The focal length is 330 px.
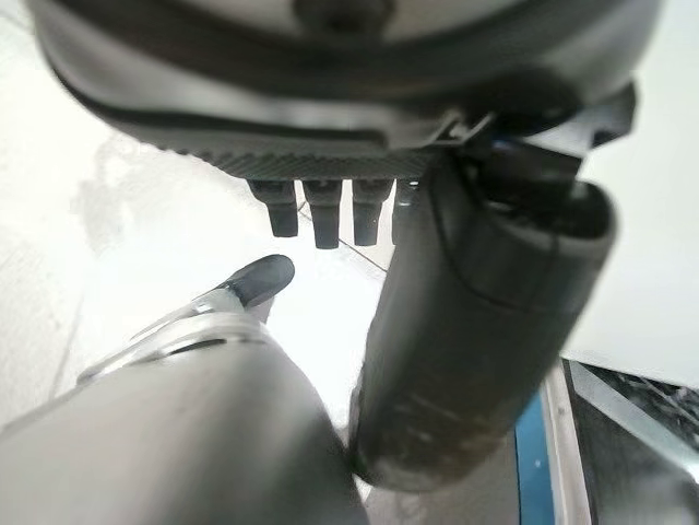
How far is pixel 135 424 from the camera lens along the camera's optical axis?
0.101 meters

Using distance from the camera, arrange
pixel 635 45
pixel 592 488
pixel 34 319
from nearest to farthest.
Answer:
pixel 635 45 → pixel 592 488 → pixel 34 319

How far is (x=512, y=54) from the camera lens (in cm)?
4.5

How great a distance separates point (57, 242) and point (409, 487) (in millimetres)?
671

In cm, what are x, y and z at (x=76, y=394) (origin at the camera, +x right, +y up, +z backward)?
(-11.5, -4.7, -13.2)

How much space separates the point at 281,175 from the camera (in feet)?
0.251

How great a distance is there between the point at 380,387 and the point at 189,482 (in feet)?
0.178

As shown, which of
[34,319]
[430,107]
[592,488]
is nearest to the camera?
[430,107]

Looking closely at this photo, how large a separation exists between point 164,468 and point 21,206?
66.4 centimetres

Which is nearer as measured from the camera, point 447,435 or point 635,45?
point 447,435

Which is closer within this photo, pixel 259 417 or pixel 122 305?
pixel 259 417

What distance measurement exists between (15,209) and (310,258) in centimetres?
46.3

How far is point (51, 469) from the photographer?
0.089 metres

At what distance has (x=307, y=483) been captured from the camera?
0.077 meters

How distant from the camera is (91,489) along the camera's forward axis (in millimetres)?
79

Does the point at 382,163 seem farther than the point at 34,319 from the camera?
No

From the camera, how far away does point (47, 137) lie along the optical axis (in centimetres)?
52.7

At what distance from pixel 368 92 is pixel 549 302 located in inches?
1.55

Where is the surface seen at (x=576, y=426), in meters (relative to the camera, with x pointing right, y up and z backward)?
(0.291, -0.205, -0.459)

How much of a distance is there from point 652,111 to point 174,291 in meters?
0.637

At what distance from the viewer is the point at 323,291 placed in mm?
672

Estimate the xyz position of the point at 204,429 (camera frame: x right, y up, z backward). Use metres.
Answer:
(-0.048, -0.045, -0.099)

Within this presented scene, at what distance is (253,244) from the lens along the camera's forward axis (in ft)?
2.042
